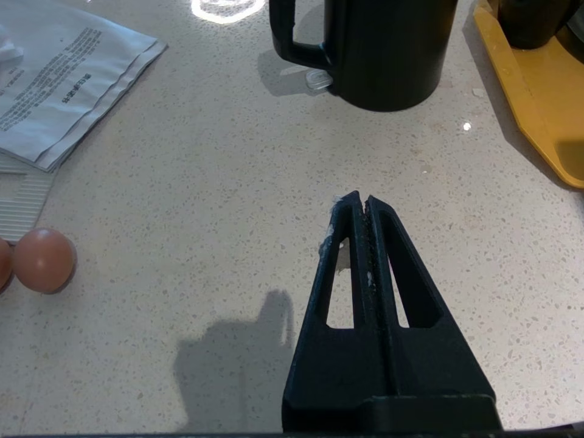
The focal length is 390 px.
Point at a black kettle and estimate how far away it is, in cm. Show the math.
Position in the image: (378, 52)
Endpoints: (280, 55), (444, 55)
Apparent size = 444 - 280 = 164 px
Actual size: about 16.6 cm
Depth = focal length * actual size / apparent size = 390 * 16.6 / 164 = 39.5 cm
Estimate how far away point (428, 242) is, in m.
0.376
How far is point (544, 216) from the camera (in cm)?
38.5
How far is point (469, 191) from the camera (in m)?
0.397
